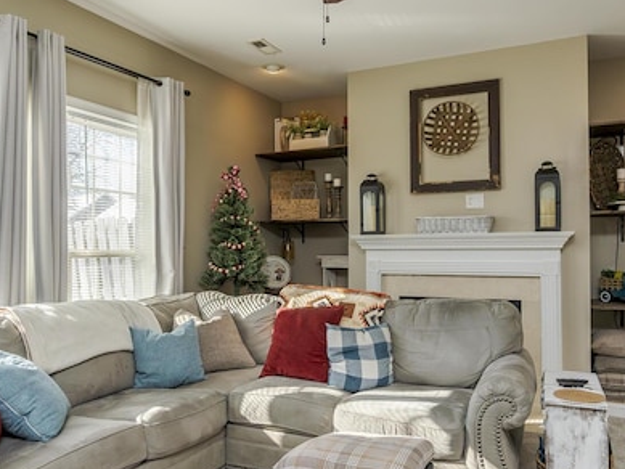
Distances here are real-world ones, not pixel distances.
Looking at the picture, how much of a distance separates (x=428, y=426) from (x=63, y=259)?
2260 mm

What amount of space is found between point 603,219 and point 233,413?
3.41 metres

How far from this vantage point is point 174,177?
421 centimetres

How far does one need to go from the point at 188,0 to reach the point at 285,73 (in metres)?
1.50

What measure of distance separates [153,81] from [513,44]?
2.66 metres

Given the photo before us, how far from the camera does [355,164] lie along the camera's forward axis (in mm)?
4924

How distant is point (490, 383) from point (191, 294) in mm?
2238

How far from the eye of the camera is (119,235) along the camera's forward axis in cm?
396

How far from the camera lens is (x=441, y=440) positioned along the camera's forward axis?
95.2 inches

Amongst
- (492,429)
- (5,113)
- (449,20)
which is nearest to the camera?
(492,429)

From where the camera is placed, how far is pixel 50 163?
3280 millimetres

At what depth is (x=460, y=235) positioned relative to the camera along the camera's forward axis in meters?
4.24

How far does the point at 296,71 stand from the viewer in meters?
4.98

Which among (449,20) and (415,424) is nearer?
(415,424)

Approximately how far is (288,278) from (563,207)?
245 cm

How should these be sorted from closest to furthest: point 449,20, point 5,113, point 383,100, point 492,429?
point 492,429 < point 5,113 < point 449,20 < point 383,100

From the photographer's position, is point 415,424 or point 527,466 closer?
point 415,424

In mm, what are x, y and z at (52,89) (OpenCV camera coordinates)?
(-1476, -820, 3295)

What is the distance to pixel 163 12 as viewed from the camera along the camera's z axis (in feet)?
12.4

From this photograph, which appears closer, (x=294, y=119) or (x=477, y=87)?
(x=477, y=87)

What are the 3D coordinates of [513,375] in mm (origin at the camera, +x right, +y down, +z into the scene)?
(903, 633, 2512)

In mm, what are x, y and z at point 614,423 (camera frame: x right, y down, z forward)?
(2119, 1326, 3896)

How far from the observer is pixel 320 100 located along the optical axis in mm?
5807
